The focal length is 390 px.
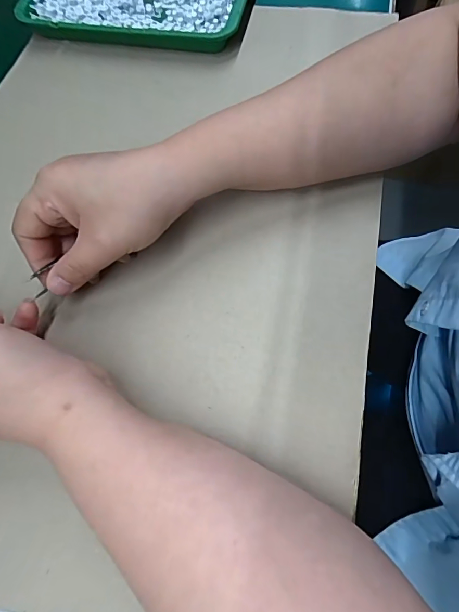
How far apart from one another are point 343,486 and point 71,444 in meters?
0.145

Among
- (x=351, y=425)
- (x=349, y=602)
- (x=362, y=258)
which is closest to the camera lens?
(x=349, y=602)

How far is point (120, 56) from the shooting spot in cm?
36.8

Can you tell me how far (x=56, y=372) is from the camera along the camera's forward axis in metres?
0.208

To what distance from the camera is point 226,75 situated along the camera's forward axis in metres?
0.346

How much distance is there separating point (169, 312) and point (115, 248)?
6.0cm

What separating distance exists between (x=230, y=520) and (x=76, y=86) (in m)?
0.379

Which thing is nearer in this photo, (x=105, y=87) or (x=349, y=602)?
(x=349, y=602)

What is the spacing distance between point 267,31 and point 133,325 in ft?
1.003

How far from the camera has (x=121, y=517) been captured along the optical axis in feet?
0.618

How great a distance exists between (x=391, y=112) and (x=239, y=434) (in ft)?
0.734

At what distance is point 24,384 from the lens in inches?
7.87

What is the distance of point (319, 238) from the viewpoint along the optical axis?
0.277 meters

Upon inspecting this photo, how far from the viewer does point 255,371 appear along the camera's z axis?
0.830 feet

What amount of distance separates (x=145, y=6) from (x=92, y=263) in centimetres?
29.1

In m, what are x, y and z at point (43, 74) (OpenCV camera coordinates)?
(-0.173, -0.223, 0.373)

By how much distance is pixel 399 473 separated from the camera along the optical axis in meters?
0.441

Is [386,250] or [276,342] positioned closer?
[276,342]

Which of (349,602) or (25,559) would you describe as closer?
(349,602)

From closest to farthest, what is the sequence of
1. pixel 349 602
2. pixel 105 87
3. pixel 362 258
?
1. pixel 349 602
2. pixel 362 258
3. pixel 105 87

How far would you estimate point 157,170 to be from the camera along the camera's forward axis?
229 millimetres

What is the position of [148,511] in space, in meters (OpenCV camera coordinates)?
(-0.032, 0.086, 0.185)

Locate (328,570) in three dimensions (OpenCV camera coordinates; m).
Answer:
(0.042, 0.106, 0.168)
